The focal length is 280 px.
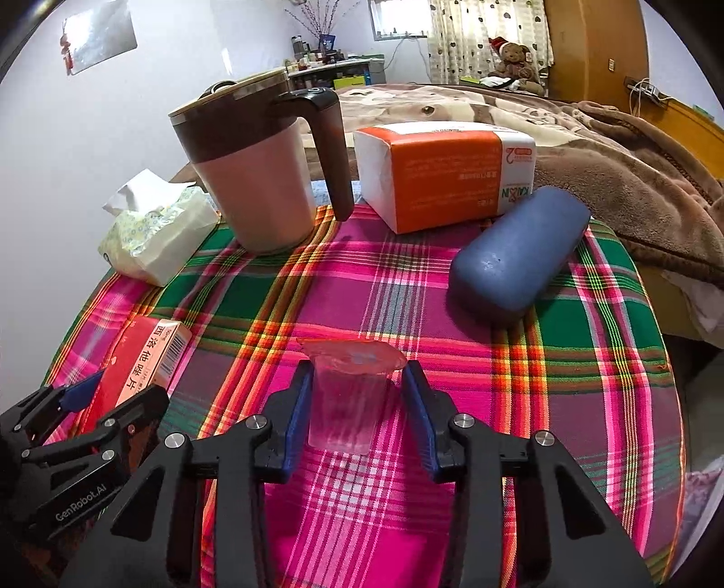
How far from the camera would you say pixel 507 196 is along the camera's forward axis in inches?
7.36

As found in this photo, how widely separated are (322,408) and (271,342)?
5.4cm

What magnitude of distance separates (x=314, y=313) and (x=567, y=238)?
174 mm

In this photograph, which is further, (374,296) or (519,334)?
(374,296)

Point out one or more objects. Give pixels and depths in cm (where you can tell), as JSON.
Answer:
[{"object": "brown blanket", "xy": [611, 149]}, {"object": "blue glasses case", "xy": [516, 253]}, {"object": "red foil lid", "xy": [354, 357], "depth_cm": 11.8}]

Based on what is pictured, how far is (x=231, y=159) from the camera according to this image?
148 mm

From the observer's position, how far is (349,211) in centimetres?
19.0

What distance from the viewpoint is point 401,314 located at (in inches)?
6.10

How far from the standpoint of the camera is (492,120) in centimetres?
55.4

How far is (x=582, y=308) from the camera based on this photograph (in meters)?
0.132

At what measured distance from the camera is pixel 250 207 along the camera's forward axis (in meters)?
0.182

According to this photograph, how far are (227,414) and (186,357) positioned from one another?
58 mm

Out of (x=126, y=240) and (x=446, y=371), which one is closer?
(x=446, y=371)

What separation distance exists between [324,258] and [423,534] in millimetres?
176

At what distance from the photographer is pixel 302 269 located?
0.631 ft

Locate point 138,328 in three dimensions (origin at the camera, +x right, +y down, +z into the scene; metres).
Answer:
(-0.158, 0.021, 0.158)

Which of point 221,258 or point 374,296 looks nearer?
point 374,296

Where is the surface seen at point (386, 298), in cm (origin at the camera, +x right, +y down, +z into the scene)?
(1.9, -0.1, 16.4)
